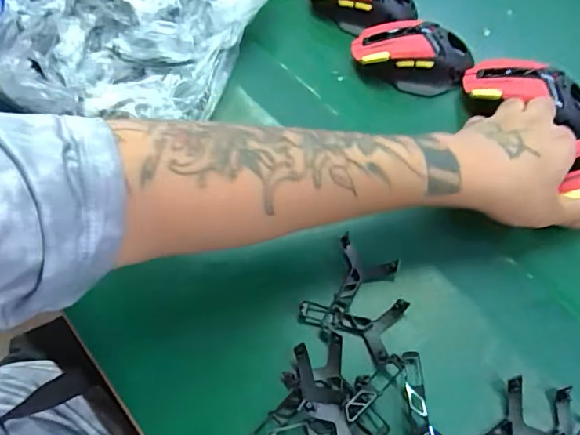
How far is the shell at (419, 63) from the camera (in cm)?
48.1
